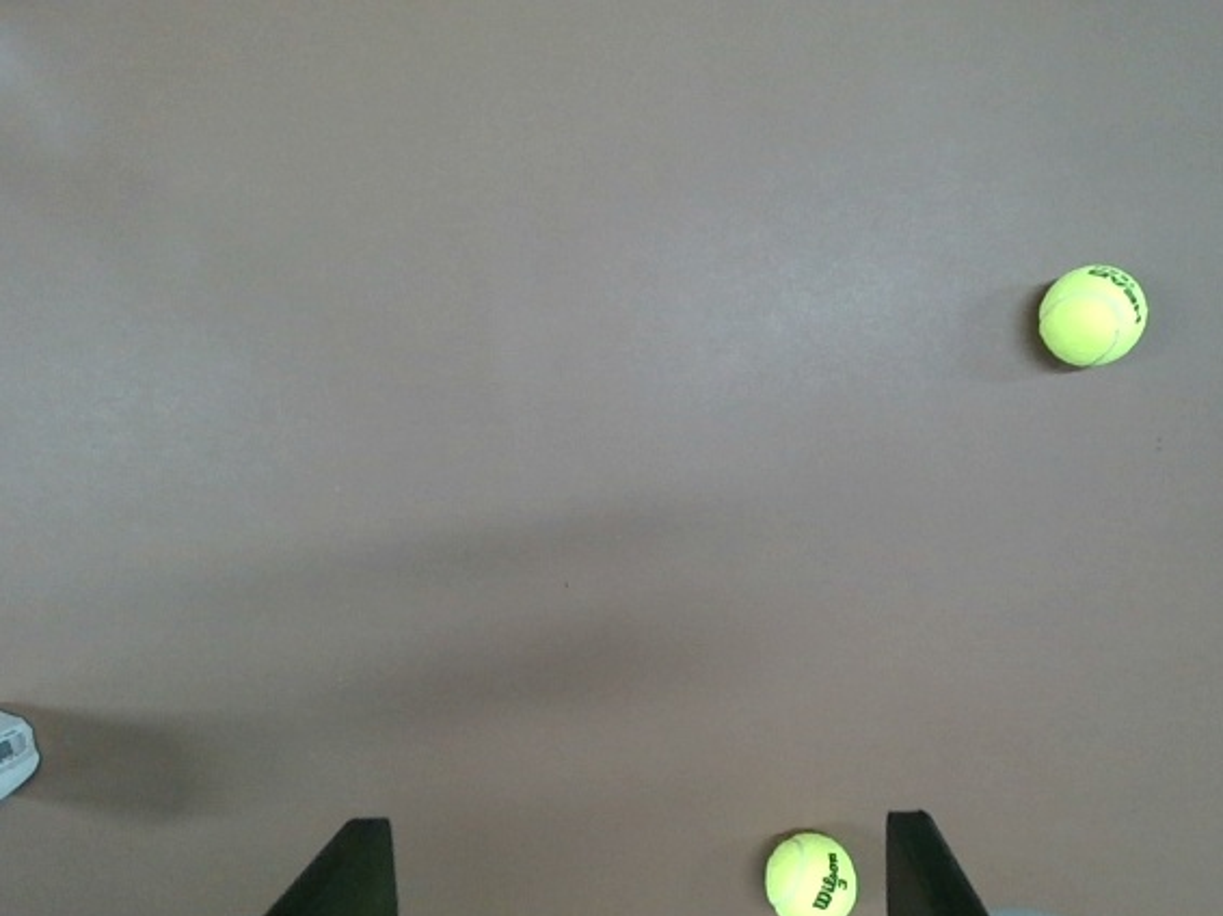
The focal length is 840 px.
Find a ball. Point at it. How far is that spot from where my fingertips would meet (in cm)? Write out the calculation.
Where the fingertips would meet: pixel (641, 826), depth ≈ 16.4 cm
Ball: pixel (1092, 318), depth ≈ 54.8 cm
Ahead = object depth - fingertip depth = 54.8 - 16.4 = 38.4 cm
Right of the fingertips ≈ 27.1 cm
Down from the fingertips ≈ -19.4 cm
Distance = sqrt(ahead^2 + right^2 + down^2) = sqrt(38.4^2 + 27.1^2 + (-19.4)^2) = 50.8 cm
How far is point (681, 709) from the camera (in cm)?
64.2
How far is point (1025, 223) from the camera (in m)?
0.59
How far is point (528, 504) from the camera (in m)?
0.62
